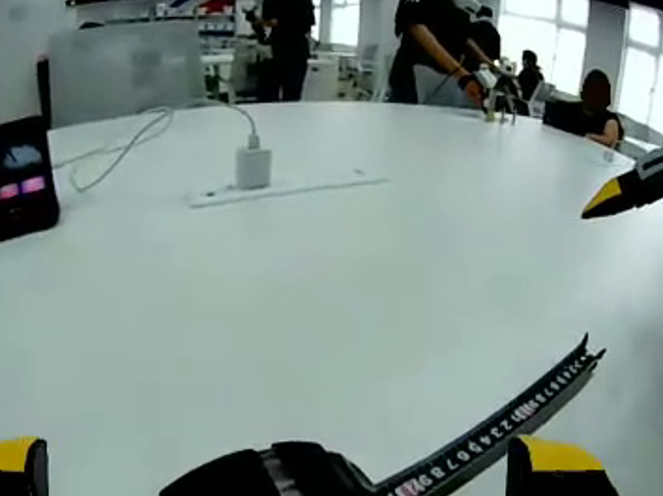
How far from the camera would you say the surface at (190, 270) is?
Answer: 33.6 cm
For this image, determine the depth of the surface at (96, 414).
Answer: 19.2 cm
What distance separates the surface at (306, 107) from the camera?
Answer: 107.8 cm
Is the surface at (152, 495) less than 30 cm from the camera? Yes or no?
Answer: yes
Tell me which of the surface at (557, 29) and the surface at (446, 189) sits nearer to the lens.
Answer: the surface at (446, 189)
